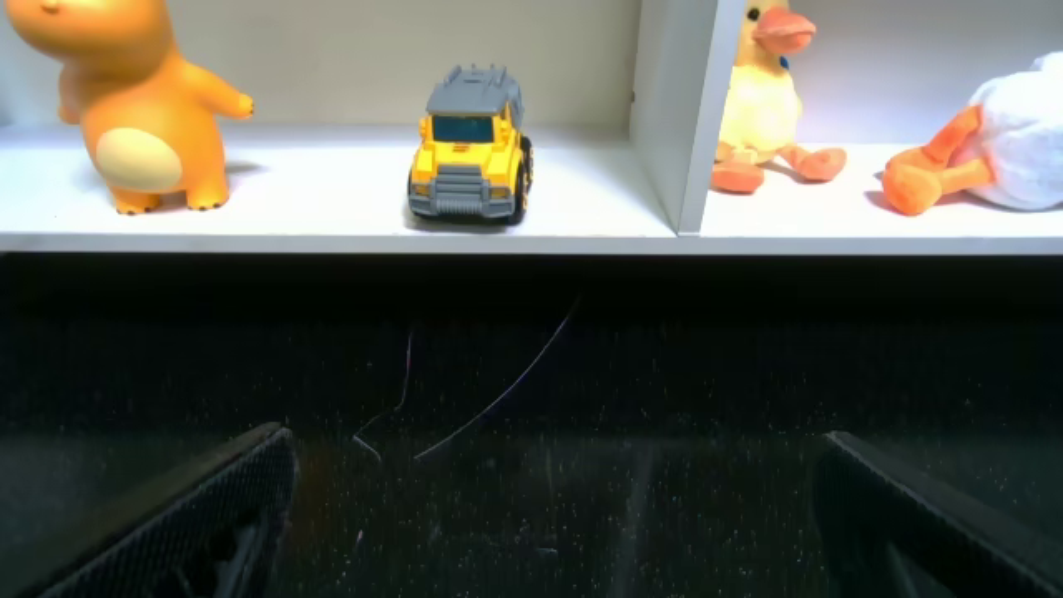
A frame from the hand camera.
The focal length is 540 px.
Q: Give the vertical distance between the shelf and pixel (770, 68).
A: 6.5 cm
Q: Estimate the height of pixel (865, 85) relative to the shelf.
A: 4.2 cm
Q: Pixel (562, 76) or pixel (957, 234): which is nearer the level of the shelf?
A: pixel (957, 234)
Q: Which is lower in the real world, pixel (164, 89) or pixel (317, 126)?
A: pixel (317, 126)
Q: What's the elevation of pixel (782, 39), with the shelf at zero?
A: 8.3 cm
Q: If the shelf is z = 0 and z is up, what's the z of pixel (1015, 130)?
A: 4.7 cm
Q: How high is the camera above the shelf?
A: 13.7 cm
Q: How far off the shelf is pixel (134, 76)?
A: 7.6 cm
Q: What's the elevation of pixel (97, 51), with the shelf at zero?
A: 9.0 cm
